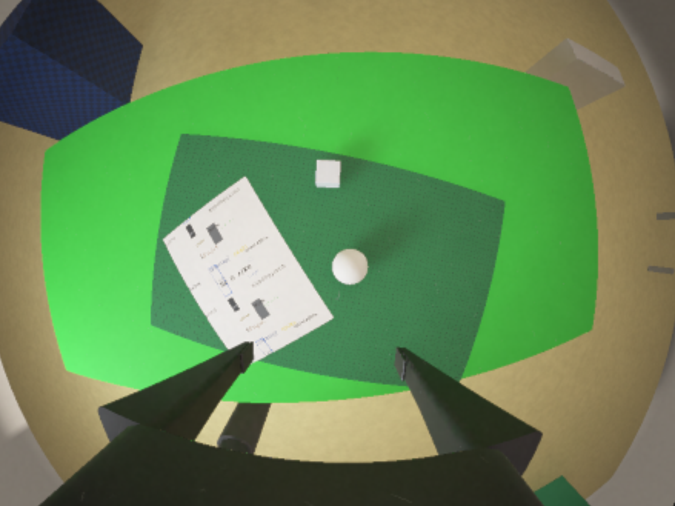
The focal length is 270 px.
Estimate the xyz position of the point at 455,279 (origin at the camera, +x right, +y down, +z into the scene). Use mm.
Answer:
(222, 49, 463)

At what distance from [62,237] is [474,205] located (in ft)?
3.279

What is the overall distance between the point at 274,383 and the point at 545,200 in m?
0.697

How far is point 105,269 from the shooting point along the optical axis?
44.5 centimetres

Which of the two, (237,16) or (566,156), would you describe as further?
(237,16)

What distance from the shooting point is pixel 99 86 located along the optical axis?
77.2 cm

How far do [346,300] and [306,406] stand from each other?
1.030 m

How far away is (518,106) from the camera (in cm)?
44.6

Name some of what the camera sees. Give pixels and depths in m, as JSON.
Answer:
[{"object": "block", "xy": [328, 174], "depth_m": 0.408}, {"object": "ball", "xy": [349, 266], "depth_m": 0.399}]

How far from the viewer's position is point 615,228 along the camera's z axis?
1193 millimetres

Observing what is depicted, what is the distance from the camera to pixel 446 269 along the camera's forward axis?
1.513 ft

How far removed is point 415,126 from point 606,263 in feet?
6.456

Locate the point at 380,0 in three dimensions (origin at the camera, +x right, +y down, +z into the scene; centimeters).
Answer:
(26.9, -150.8, 106.4)

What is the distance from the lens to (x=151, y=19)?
1014 millimetres

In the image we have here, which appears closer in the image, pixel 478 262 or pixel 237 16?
pixel 478 262

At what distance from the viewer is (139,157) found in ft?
1.419

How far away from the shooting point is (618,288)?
1.224 m
